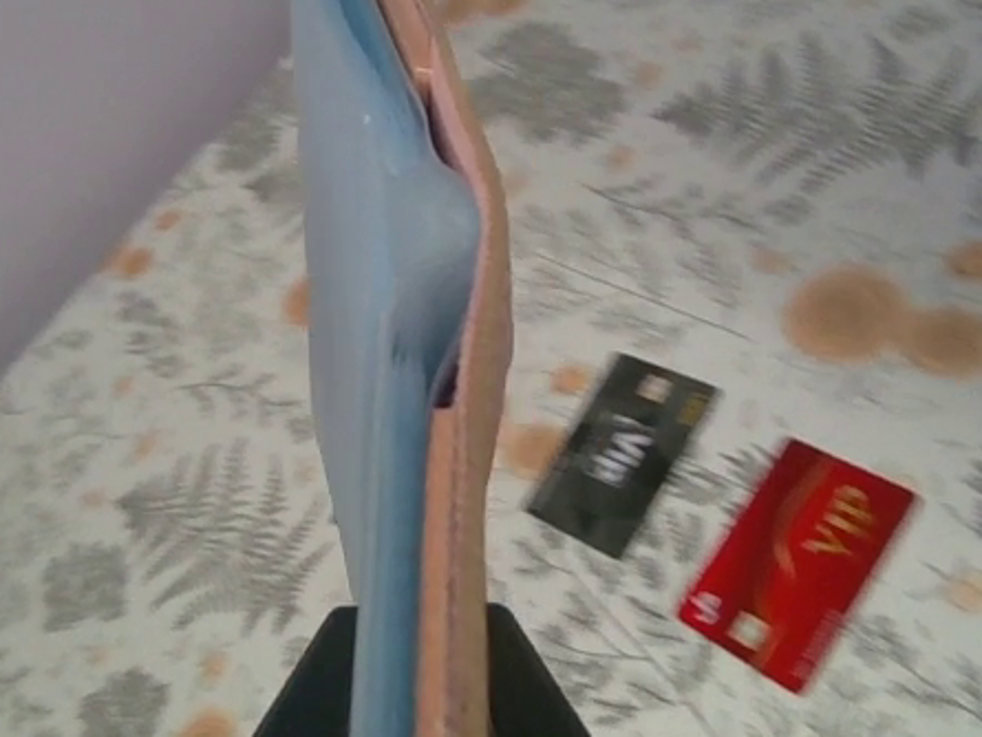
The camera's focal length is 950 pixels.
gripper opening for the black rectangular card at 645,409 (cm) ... 5
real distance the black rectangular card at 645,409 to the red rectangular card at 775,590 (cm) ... 10
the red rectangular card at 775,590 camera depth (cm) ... 35
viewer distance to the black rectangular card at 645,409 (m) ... 0.41
